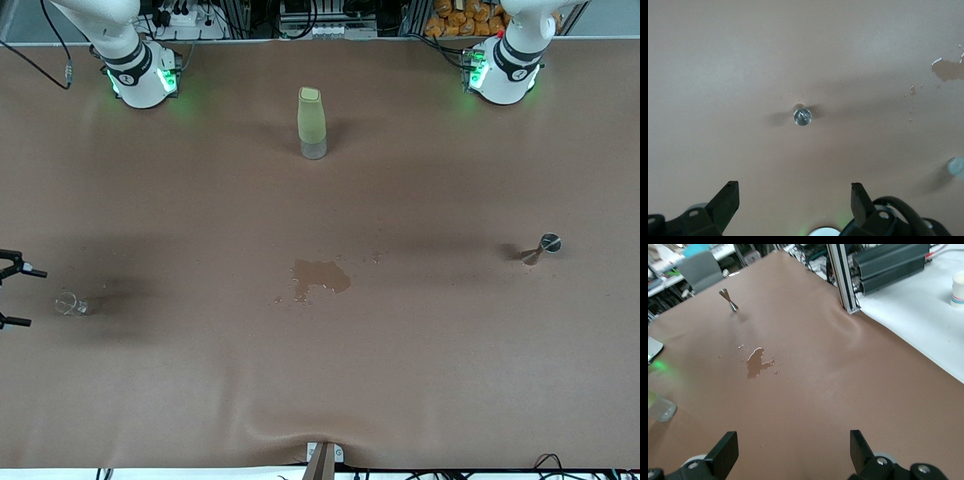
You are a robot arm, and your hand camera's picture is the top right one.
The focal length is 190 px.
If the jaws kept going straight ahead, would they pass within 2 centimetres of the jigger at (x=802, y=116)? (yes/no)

no

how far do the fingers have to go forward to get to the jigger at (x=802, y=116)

about 35.3 centimetres

